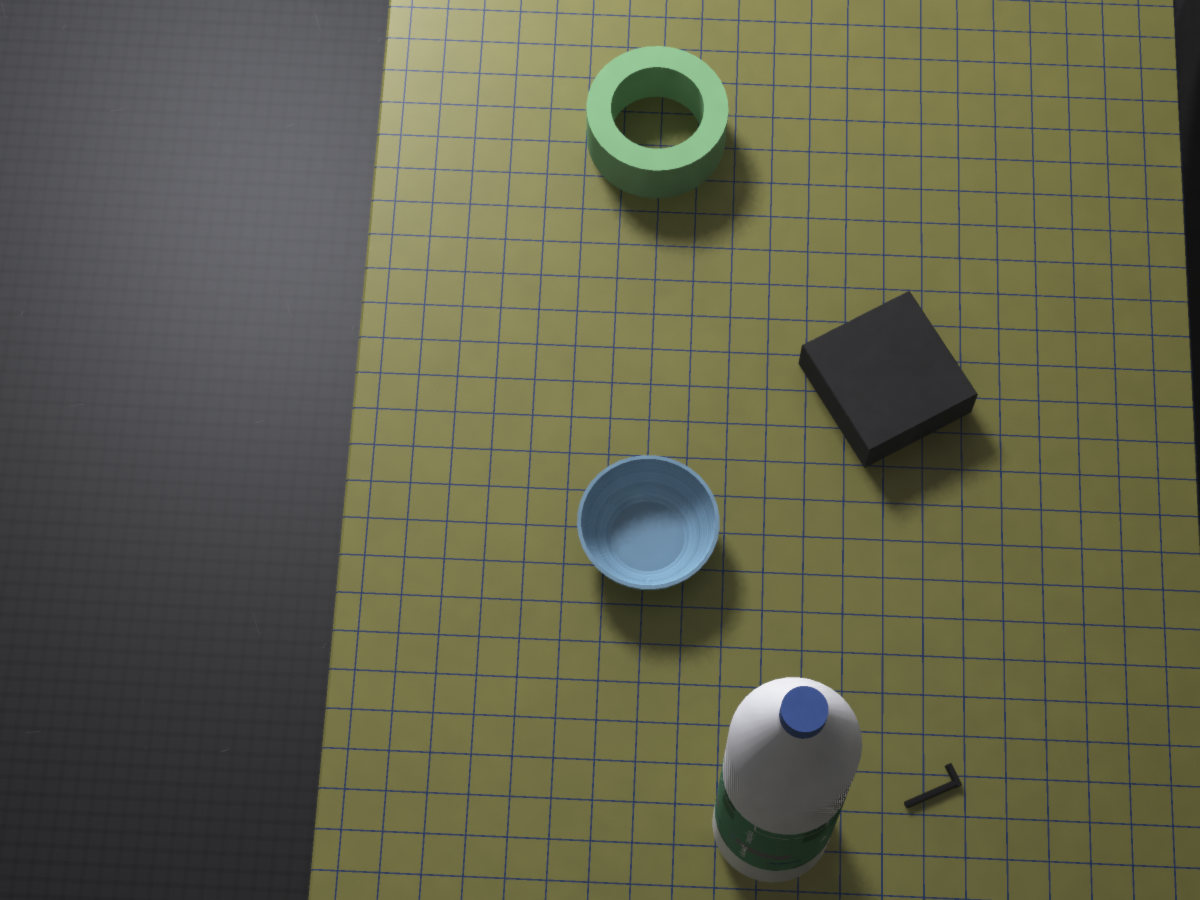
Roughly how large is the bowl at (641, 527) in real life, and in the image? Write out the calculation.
Real size ≈ 10.6 cm
Edge pixels: (599, 570), (696, 473)
Size in the image = √((696 − 599)² + (570 − 473)²) = 137 px
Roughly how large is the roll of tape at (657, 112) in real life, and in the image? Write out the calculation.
Real size ≈ 12.5 cm
Edge pixels: (657, 46), (657, 197)
Size in the image = 197 − 46 = 151 px
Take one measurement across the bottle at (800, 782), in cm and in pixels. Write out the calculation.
Real size ≈ 8.5 cm
Edge pixels: (722, 767), (847, 792)
Size in the image = √((847 − 722)² + (792 − 767)²) = 127 px
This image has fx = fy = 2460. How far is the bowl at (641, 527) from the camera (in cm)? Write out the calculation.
Distance from the camera = focal length × real size / size in the image = 2460 × 10.6 / 137 = 190.3 cm
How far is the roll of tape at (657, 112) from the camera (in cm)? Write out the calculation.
Distance from the camera = focal length × real size / size in the image = 2460 × 12.5 / 151 = 203.6 cm
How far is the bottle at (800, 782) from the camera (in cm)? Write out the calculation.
Distance from the camera = focal length × real size / size in the image = 2460 × 8.5 / 127 = 164.6 cm
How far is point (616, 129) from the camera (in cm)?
199.3
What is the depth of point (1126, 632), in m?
1.885
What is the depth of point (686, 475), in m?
1.899
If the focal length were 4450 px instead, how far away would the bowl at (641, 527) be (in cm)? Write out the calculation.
Distance from the camera = focal length × real size / size in the image = 4450 × 10.6 / 137 = 344.3 cm
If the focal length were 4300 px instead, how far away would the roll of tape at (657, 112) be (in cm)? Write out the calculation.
Distance from the camera = focal length × real size / size in the image = 4300 × 12.5 / 151 = 356.0 cm
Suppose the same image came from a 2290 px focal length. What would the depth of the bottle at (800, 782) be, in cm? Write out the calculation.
Distance from the camera = focal length × real size / size in the image = 2290 × 8.5 / 127 = 153.3 cm
